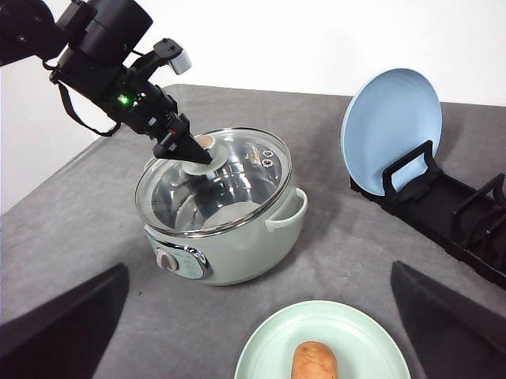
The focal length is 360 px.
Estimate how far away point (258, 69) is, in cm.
96.2
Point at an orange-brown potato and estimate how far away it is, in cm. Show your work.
Position in the image: (315, 362)
Opposite edges: (292, 360), (336, 360)
Span in pixels = 336 - 292 = 44 px
True span ≈ 4.9 cm
Depth = focal length × true span / span in pixels = 360 × 4.9 / 44 = 40.1 cm
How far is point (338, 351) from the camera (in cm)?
44.3
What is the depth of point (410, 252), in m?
0.528
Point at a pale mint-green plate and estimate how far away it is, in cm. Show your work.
Position in the image: (368, 354)
Opposite edges: (248, 339), (392, 339)
Span in pixels = 392 - 248 = 144 px
True span ≈ 17.4 cm
Depth = focal length × true span / span in pixels = 360 × 17.4 / 144 = 43.5 cm
